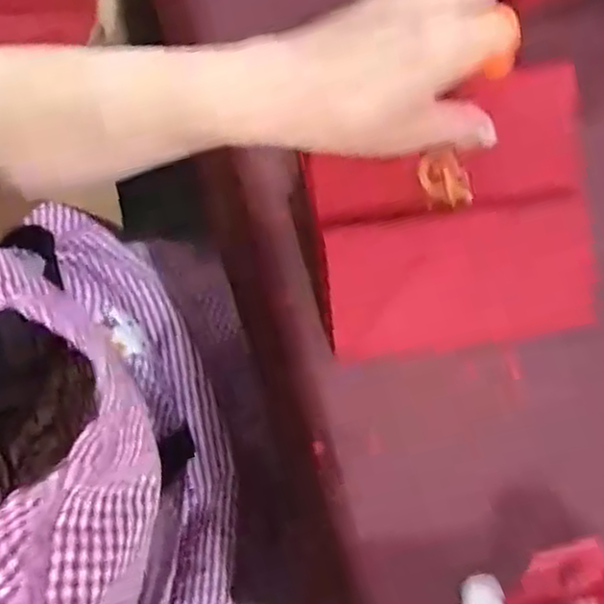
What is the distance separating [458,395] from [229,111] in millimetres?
192

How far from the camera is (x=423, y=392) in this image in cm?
38.3

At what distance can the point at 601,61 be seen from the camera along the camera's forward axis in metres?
0.42

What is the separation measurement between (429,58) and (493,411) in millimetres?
188

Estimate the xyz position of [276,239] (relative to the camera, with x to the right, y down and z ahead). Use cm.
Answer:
(-1.4, -3.4, 37.4)

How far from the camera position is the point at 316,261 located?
0.38 meters

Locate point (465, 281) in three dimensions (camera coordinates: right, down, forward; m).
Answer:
(0.088, -0.011, 0.384)

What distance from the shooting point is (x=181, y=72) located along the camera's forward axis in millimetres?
321

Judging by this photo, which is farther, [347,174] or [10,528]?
[347,174]

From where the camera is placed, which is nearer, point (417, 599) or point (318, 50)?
point (318, 50)

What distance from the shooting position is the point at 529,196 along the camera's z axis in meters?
0.37

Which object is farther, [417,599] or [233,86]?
[417,599]

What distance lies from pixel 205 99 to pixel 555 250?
200 millimetres

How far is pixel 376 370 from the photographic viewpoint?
382 mm

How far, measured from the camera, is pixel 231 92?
0.32 m

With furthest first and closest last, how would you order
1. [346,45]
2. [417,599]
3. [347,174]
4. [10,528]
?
[417,599], [347,174], [346,45], [10,528]

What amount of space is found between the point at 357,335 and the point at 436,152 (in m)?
0.11

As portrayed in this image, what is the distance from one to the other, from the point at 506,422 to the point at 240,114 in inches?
8.36

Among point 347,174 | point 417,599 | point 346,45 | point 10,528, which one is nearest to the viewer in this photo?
point 10,528

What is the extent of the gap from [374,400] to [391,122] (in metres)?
0.15

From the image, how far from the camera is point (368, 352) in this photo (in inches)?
15.03

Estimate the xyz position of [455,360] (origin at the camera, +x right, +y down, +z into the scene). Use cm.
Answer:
(8.3, 3.1, 38.6)

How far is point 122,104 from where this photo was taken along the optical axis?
317 mm
